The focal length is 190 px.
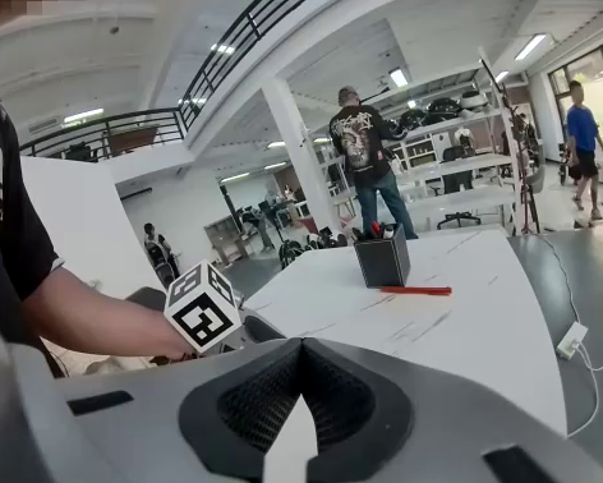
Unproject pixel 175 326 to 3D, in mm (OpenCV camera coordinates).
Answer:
(-145, 96, 188)

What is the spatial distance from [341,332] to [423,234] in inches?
108.34

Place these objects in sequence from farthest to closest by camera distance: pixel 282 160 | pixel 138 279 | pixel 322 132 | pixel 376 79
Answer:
pixel 282 160 → pixel 376 79 → pixel 322 132 → pixel 138 279

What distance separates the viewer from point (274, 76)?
188.0 centimetres

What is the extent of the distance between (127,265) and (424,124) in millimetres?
3163

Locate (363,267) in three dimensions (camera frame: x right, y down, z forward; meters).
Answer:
(0.136, 0.057, 0.408)

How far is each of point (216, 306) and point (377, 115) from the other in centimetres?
182.2

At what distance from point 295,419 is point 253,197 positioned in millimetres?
5420

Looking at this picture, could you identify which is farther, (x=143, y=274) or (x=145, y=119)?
(x=145, y=119)

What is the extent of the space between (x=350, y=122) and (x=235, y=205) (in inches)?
161.85

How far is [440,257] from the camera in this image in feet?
1.339

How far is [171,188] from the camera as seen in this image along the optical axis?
4231mm

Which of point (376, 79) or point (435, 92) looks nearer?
point (435, 92)

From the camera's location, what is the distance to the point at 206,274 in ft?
0.704

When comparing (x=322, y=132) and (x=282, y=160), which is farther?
(x=282, y=160)

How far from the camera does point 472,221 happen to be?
2.238m

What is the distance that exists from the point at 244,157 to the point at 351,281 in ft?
16.580

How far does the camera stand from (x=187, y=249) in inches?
172.73

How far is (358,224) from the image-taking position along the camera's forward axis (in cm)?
244.0

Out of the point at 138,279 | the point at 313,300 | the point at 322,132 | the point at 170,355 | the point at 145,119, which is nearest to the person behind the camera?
the point at 170,355

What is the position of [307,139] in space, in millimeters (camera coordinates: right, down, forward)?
(63, -1199, 2134)

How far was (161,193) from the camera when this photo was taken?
4064 mm

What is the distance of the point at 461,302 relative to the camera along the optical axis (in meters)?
0.264
